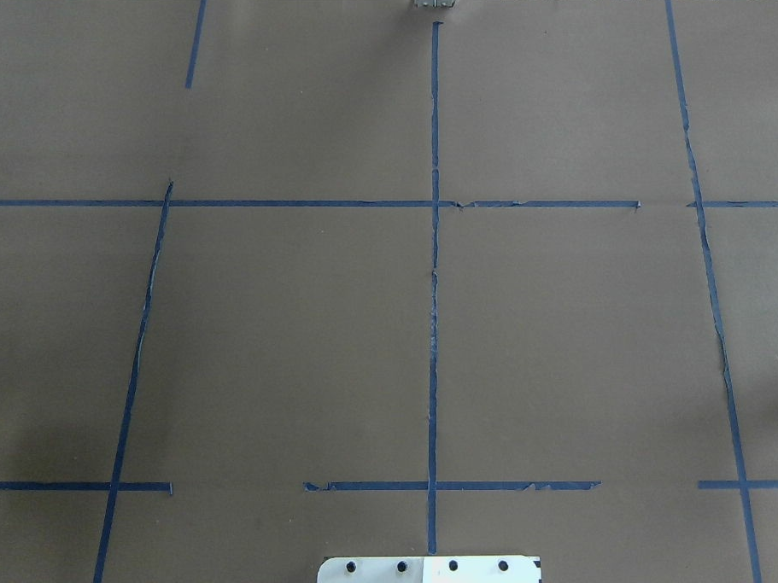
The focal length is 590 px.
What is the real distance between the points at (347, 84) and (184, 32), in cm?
30.2
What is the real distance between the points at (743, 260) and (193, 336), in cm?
79.3
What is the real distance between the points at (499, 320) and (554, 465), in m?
0.20
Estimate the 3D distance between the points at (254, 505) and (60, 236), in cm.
49.1
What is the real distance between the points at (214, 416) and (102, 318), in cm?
21.8
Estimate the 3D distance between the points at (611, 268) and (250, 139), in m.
0.59
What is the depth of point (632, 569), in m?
0.72
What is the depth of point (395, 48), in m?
1.00
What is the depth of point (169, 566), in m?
0.72
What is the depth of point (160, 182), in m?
0.90
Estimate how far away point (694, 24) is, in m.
1.02
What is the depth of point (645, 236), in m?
0.88
